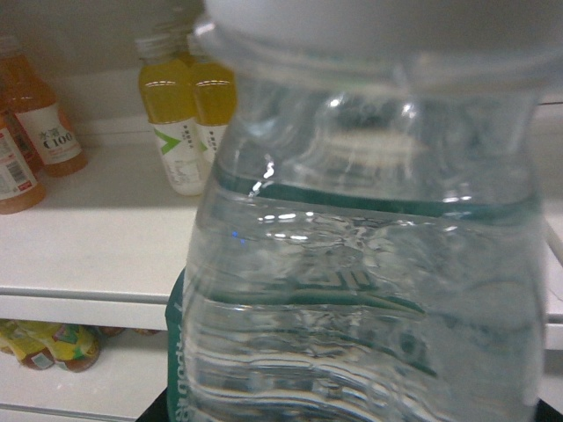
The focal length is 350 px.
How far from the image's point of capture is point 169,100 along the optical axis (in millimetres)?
383

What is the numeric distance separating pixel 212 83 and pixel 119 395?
0.519 m

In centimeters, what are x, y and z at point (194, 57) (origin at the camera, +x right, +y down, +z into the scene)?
(-9.3, -16.2, 34.9)

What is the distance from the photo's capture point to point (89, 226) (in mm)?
424

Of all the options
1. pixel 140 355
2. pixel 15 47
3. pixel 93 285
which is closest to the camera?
pixel 93 285

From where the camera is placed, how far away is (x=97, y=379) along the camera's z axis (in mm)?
596

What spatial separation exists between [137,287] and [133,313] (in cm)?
2.4

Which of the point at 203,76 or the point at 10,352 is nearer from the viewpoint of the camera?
the point at 203,76

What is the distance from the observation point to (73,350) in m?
0.576

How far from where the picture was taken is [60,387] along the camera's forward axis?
594 millimetres

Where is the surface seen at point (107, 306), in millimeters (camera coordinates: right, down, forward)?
(-167, 81, 325)

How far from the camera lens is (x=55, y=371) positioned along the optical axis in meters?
0.617

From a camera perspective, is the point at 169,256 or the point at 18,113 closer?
the point at 169,256

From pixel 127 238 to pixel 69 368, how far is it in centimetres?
35.6

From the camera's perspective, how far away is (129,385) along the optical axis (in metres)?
0.581

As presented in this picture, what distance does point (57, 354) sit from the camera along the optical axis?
57.1 centimetres

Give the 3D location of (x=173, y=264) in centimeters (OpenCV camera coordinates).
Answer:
(-11.3, 4.4, 34.8)

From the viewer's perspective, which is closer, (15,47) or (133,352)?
(15,47)

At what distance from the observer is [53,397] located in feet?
1.901

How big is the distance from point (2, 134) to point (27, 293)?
219 mm

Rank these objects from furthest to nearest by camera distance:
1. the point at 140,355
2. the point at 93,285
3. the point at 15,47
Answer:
the point at 140,355
the point at 15,47
the point at 93,285

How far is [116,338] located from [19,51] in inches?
19.31
